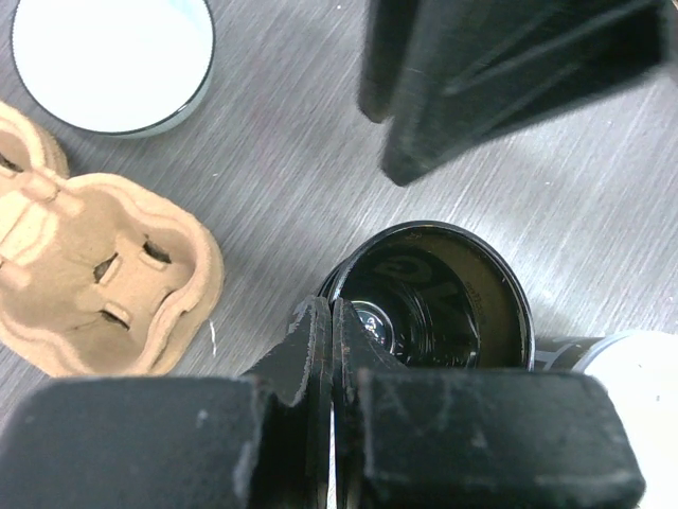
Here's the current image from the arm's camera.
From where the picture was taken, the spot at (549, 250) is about 30.5 centimeters away.
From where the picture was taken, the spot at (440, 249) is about 19.0 centimeters away.
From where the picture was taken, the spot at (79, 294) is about 25.0 centimeters away.
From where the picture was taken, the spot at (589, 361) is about 20.6 centimeters away.
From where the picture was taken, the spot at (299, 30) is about 30.3 centimeters away.
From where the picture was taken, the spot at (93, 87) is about 25.5 centimeters away.
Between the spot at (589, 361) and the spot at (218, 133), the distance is 26.7 centimeters.
